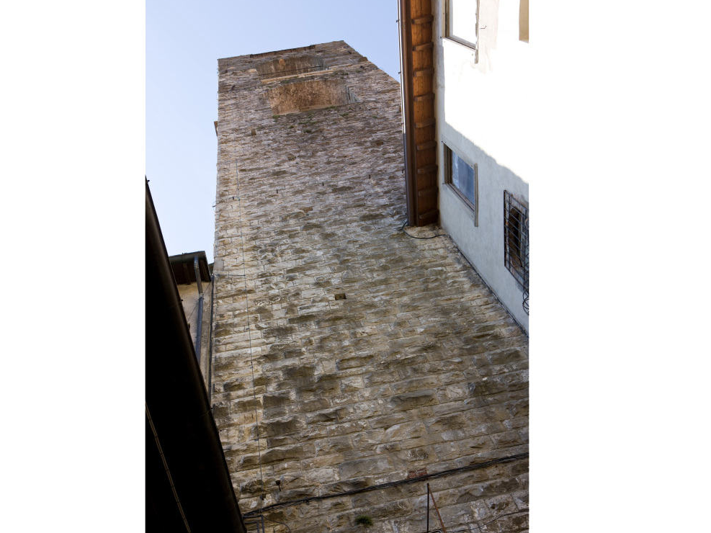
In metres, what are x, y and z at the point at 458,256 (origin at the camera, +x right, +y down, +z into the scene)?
(1.53, -0.14, 9.95)

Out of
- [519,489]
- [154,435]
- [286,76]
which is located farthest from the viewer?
[286,76]

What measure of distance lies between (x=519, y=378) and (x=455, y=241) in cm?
336

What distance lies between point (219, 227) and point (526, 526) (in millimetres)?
7758

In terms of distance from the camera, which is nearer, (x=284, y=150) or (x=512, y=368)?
(x=512, y=368)

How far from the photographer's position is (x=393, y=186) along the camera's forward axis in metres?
12.6

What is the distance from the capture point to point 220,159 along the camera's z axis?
47.8 feet

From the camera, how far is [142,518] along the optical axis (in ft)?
5.85

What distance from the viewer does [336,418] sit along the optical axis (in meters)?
6.99

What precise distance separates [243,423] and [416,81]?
5.68 meters

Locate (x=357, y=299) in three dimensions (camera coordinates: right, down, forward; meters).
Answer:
(0.03, 0.46, 9.11)

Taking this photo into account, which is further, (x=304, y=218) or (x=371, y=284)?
(x=304, y=218)

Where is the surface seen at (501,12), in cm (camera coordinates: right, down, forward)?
(152, -266, 704)

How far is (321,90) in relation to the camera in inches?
749

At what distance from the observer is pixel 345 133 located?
15.2 meters

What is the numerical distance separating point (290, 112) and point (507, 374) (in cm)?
1371

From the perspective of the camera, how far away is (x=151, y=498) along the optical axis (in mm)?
3852

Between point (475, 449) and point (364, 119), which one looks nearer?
point (475, 449)

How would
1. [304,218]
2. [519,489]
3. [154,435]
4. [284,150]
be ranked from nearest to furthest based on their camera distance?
[154,435], [519,489], [304,218], [284,150]

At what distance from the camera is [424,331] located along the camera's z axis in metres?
8.28

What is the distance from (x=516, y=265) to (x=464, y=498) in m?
3.05

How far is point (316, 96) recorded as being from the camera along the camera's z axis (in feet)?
62.9

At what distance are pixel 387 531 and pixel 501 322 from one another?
11.3 feet
